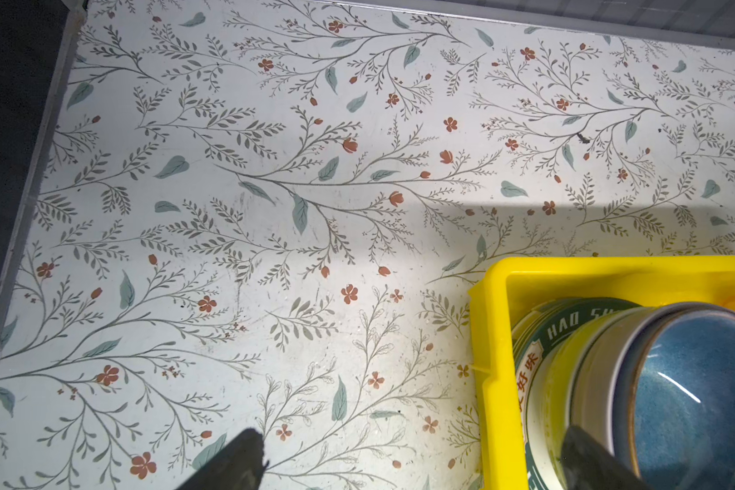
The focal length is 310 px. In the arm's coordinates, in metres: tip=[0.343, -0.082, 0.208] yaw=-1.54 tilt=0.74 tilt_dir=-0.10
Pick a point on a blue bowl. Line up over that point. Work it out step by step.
Blue bowl: at (728, 433)
Going straight down, the gripper lands at: (382, 388)
Gap right in the image ≈ 0.231 m
Gap up in the image ≈ -0.024 m
Image right, in the arm's axes = (cos(yaw), sin(yaw)) = (cos(-1.54), sin(-1.54)) = (0.031, -1.000)
Image up, in the arm's axes = (-sin(yaw), cos(yaw)) = (1.000, 0.031)
Move = gap right * image right + gap up * image up = 0.231 * (0.031, -1.000) + (-0.024) * (1.000, 0.031) = (-0.017, -0.232) m
New position = tip + move = (0.343, -0.082) + (-0.017, -0.232) = (0.326, -0.314) m
Distance to move = sqrt((-0.017)^2 + (-0.232)^2) = 0.233 m
Lined up already (within 0.02 m)? 0.233 >= 0.02, so no
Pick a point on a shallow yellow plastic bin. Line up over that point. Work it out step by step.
Shallow yellow plastic bin: at (522, 282)
Going straight down, the gripper lands at: (382, 388)
Gap right in the image ≈ 0.102 m
Gap up in the image ≈ 0.076 m
Image right, in the arm's axes = (cos(yaw), sin(yaw)) = (cos(-1.54), sin(-1.54)) = (0.031, -1.000)
Image up, in the arm's axes = (-sin(yaw), cos(yaw)) = (1.000, 0.031)
Move = gap right * image right + gap up * image up = 0.102 * (0.031, -1.000) + 0.076 * (1.000, 0.031) = (0.079, -0.100) m
New position = tip + move = (0.343, -0.082) + (0.079, -0.100) = (0.422, -0.182) m
Distance to move = sqrt(0.079^2 + (-0.100)^2) = 0.127 m
Lined up already (within 0.02 m)? 0.127 >= 0.02, so no
